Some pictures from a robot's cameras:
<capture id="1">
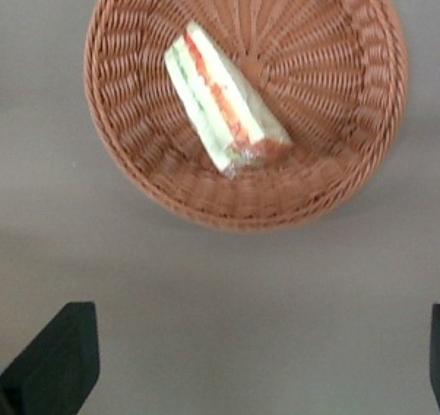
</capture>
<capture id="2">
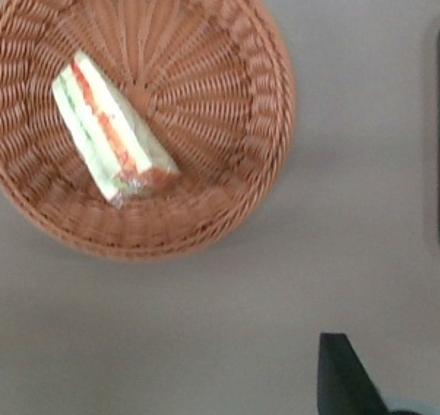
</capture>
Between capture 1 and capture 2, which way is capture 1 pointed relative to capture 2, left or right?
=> Left
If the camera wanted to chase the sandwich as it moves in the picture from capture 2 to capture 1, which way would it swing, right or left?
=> Right
